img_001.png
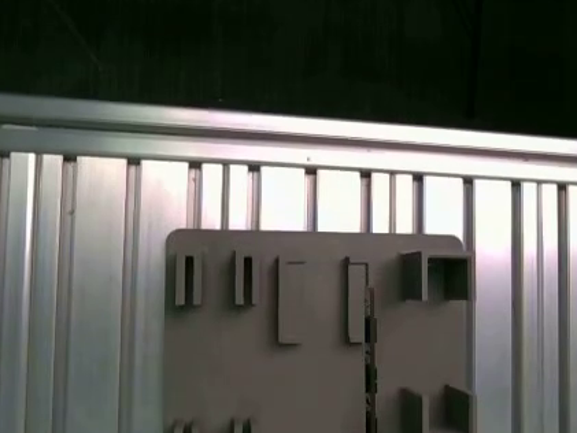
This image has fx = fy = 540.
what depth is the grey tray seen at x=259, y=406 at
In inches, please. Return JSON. {"estimate_in": 13.9}
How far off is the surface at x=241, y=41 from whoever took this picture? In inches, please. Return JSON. {"estimate_in": 47.8}
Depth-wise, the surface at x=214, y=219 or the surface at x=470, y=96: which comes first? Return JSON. {"estimate": "surface at x=214, y=219"}
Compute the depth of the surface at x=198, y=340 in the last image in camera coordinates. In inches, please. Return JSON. {"estimate_in": 13.9}
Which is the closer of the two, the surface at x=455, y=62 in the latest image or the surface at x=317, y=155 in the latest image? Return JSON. {"estimate": "surface at x=317, y=155 in the latest image"}
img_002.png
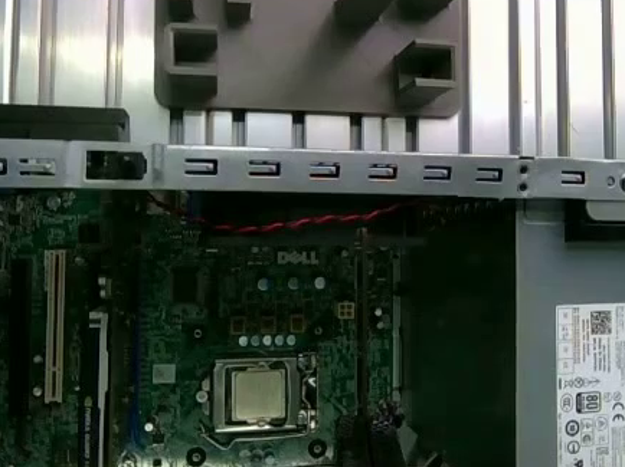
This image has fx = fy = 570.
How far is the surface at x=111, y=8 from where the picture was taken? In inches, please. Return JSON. {"estimate_in": 14.1}
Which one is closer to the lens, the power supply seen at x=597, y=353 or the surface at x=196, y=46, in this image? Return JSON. {"estimate": "power supply seen at x=597, y=353"}
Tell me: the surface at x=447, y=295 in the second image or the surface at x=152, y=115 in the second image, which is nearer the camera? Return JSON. {"estimate": "surface at x=447, y=295 in the second image"}
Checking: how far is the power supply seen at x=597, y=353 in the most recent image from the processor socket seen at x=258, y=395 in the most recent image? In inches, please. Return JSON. {"estimate_in": 7.8}
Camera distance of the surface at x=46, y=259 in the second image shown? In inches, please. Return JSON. {"estimate_in": 13.0}
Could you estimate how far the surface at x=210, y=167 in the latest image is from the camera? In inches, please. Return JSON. {"estimate_in": 7.9}
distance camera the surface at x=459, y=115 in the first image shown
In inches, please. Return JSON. {"estimate_in": 49.1}
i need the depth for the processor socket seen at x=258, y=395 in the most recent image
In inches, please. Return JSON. {"estimate_in": 13.9}
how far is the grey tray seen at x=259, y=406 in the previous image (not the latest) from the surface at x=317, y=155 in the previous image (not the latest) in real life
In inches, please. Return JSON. {"estimate_in": 6.9}
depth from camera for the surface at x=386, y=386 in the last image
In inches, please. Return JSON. {"estimate_in": 14.7}
